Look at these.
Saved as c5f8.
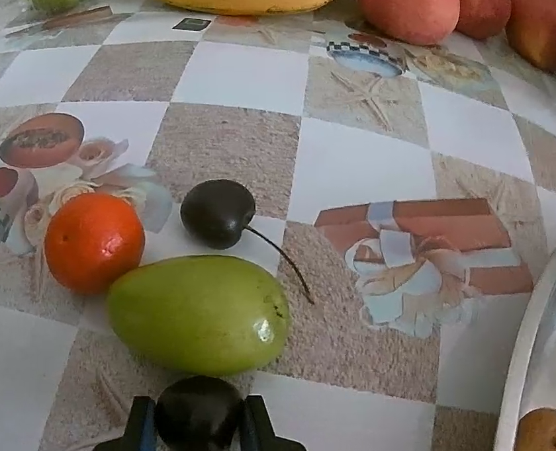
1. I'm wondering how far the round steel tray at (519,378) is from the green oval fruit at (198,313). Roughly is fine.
about 10 cm
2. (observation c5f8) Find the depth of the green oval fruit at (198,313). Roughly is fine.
about 11 cm
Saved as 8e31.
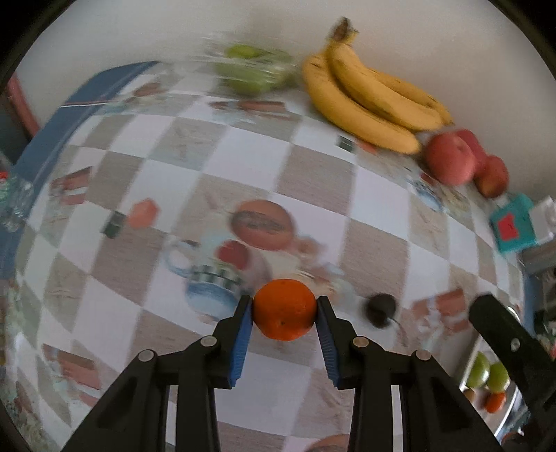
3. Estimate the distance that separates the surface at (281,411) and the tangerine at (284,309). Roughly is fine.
about 9 cm
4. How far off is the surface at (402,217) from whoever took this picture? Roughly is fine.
about 18 cm
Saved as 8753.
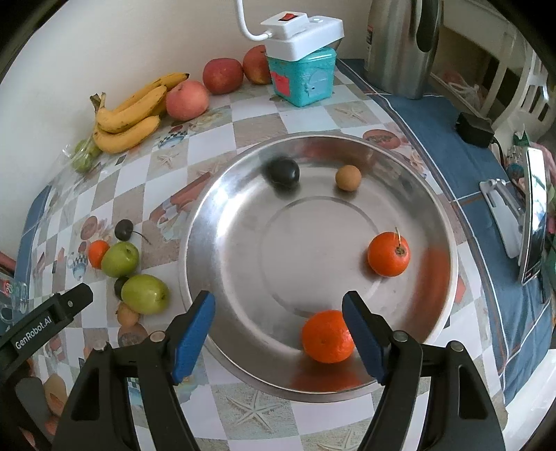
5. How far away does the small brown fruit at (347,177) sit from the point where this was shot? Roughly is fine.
about 19 cm
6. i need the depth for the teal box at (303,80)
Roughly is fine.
about 22 cm
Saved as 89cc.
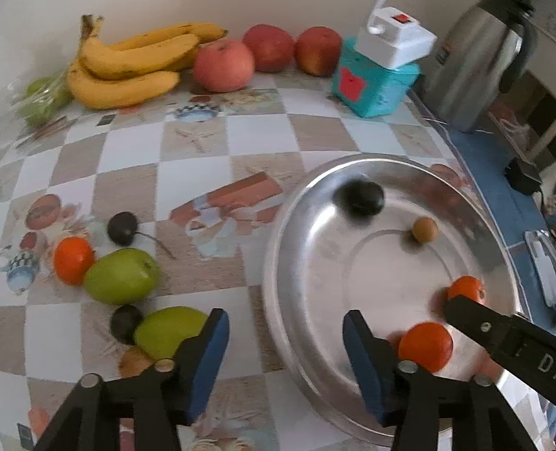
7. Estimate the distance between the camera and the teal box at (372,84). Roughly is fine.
about 26 cm
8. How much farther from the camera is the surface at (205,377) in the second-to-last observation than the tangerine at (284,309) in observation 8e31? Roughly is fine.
5 cm
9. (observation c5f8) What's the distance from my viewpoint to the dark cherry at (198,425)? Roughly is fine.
about 10 cm
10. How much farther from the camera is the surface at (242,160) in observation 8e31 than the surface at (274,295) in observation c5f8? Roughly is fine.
6 cm
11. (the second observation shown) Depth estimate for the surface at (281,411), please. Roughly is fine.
about 12 cm
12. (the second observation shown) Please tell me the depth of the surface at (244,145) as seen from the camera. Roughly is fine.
about 19 cm
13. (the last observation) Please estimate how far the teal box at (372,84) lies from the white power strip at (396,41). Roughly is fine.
about 7 cm
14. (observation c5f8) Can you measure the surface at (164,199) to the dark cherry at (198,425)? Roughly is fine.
about 10 cm
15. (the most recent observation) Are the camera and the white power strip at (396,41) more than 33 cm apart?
no
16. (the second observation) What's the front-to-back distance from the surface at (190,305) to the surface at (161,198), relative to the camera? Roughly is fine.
about 2 cm
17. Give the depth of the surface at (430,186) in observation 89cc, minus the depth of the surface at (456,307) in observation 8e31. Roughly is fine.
6 cm
